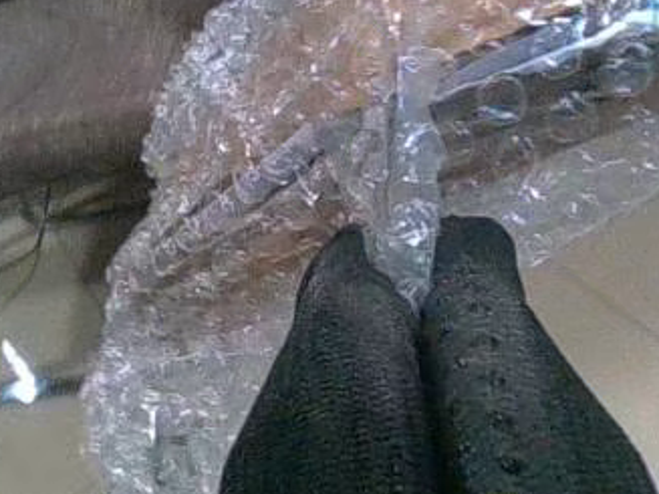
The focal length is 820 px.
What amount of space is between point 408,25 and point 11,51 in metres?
0.933

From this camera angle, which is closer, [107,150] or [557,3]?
[557,3]

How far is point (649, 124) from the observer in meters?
0.103

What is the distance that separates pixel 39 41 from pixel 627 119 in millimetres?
937

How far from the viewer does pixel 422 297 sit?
0.088 metres

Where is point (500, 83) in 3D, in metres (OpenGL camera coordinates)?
(0.020, 0.019, -0.097)

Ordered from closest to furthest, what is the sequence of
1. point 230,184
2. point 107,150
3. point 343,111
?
point 343,111 → point 230,184 → point 107,150

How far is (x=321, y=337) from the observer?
0.074 m

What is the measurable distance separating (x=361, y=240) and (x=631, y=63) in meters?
0.038

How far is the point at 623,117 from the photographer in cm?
10.2

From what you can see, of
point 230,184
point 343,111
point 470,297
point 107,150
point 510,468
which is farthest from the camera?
point 107,150

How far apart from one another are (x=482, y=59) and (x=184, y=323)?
80 mm

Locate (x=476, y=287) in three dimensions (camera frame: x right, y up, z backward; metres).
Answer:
(0.016, -0.004, -0.088)

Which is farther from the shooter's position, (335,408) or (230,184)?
(230,184)

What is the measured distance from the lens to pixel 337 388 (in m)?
0.066

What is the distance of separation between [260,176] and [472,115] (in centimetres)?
3.7

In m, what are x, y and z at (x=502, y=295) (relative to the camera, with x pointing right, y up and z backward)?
(0.018, -0.005, -0.086)

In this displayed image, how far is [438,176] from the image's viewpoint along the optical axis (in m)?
0.102

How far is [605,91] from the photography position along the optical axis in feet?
0.323

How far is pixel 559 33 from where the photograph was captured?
0.094 meters

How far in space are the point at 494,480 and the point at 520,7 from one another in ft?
0.196

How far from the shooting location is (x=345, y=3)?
4.43 inches

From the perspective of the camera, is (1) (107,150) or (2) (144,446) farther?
(1) (107,150)
